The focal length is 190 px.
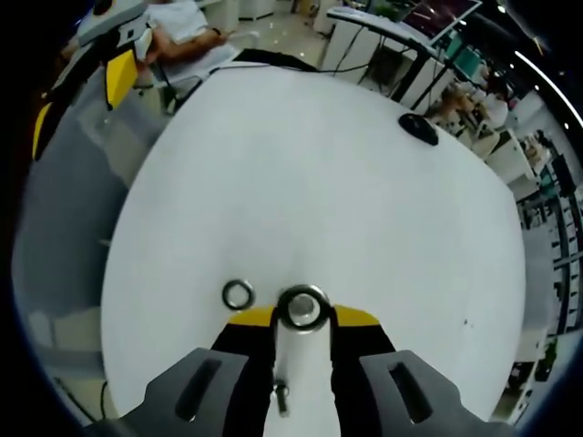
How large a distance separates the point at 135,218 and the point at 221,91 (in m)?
0.27

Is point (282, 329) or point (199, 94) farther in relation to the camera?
point (199, 94)

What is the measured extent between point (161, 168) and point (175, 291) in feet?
0.55

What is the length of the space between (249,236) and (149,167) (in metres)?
0.19

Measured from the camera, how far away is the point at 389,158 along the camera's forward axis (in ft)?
0.93

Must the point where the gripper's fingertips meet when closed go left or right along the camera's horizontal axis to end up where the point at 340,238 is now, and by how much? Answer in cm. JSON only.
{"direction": "right", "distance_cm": 4.7}

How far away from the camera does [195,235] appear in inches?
7.81

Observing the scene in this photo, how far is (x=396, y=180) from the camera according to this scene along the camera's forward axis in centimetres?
27.0

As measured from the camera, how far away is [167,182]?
0.694 ft

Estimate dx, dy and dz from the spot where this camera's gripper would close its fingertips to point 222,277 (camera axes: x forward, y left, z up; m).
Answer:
(0.064, 0.083, 0.004)

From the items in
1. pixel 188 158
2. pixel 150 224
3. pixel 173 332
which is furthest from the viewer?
pixel 188 158

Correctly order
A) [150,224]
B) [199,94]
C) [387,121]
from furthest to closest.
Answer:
1. [387,121]
2. [199,94]
3. [150,224]

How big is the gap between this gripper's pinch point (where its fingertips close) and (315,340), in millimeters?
89

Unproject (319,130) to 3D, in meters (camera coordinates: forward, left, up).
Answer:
(0.275, -0.034, 0.144)

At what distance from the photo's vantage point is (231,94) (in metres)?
0.28

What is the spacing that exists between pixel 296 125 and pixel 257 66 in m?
0.23

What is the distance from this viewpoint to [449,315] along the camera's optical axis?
217mm

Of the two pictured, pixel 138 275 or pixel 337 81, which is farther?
pixel 337 81

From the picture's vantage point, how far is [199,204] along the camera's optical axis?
0.690ft

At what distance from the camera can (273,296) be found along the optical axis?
19.3 centimetres

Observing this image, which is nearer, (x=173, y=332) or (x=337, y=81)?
(x=173, y=332)

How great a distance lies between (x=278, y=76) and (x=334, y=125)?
0.580ft

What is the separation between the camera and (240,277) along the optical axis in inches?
7.60

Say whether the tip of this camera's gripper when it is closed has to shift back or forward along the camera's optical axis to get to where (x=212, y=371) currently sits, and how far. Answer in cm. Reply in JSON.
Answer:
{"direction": "back", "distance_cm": 7.7}

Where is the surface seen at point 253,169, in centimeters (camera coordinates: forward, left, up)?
(23.5, 5.5, 6.8)

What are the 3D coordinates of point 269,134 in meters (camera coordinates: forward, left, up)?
(0.258, 0.040, 0.129)

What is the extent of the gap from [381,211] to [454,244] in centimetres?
17.0
